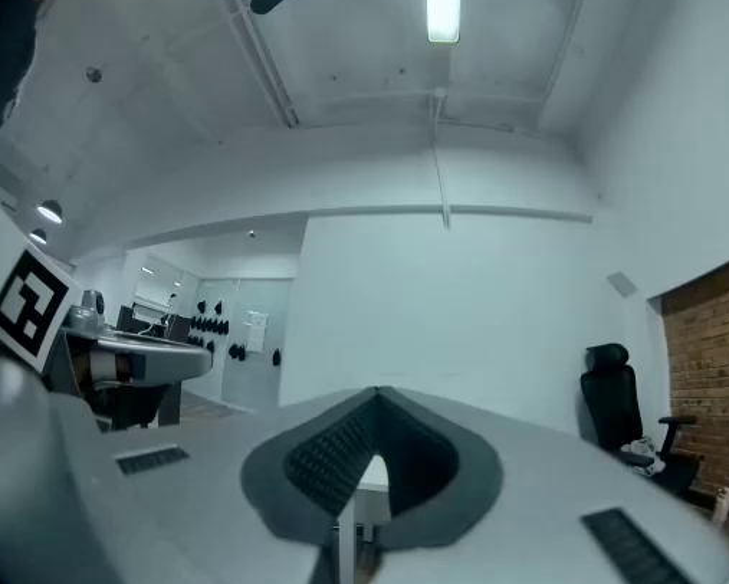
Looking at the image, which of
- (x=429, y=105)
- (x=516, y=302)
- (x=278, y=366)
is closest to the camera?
(x=516, y=302)

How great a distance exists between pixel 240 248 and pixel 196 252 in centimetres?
111.7

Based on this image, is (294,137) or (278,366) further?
(278,366)

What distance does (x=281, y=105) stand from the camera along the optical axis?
1.752 m

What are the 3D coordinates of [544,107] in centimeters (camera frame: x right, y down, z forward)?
(164.3, -170.8, 120.5)

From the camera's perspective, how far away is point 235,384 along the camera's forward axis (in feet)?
9.916

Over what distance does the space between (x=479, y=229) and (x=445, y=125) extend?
3.785ft

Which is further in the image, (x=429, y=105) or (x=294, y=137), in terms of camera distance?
(x=294, y=137)

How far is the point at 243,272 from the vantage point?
3.387 meters

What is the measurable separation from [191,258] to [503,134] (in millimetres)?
5122

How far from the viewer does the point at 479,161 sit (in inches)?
55.76

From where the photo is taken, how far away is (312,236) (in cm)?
150.3

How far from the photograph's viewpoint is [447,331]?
1165mm

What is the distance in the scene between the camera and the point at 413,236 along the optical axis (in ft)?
4.502

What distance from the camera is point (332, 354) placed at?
1240mm

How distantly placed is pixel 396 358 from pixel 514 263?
957 mm

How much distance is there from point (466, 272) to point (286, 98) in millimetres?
2402

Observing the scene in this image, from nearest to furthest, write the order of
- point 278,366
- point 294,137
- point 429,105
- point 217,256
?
point 429,105 < point 294,137 < point 278,366 < point 217,256

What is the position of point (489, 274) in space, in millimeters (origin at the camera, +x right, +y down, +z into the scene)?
(774, -105, 1213)

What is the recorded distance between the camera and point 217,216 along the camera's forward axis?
170.7 centimetres

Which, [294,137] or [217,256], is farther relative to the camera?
[217,256]

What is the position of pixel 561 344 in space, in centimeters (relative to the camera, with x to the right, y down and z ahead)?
(117.9, 34.0, 100.2)

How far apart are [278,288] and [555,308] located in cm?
340.3
